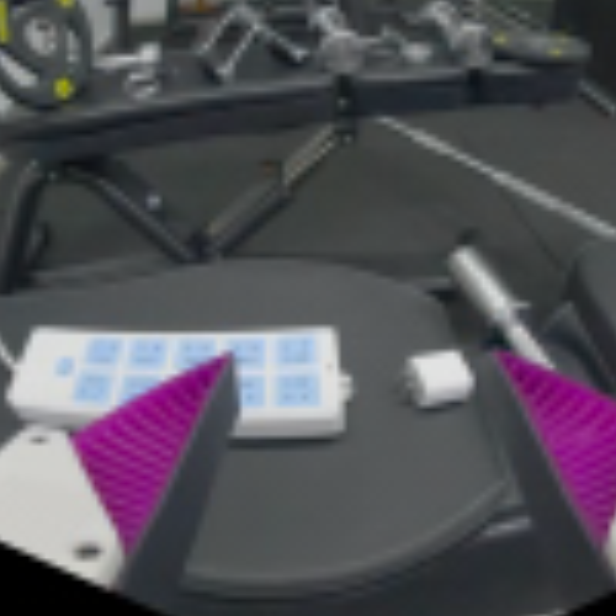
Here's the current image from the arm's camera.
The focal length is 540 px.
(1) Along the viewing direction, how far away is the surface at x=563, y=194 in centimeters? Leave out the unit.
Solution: 164.7
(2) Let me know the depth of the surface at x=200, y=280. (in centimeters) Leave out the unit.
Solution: 57.4
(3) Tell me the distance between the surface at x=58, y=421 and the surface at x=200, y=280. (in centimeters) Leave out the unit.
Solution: 22.4
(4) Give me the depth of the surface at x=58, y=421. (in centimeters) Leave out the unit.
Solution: 43.0
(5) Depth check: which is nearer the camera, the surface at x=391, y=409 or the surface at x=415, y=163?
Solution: surface at x=391, y=409
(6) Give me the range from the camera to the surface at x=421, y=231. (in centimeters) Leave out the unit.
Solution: 154.6
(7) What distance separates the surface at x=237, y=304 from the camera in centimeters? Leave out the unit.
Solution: 54.5
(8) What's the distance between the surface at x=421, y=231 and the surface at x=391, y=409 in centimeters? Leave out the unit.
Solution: 116.4
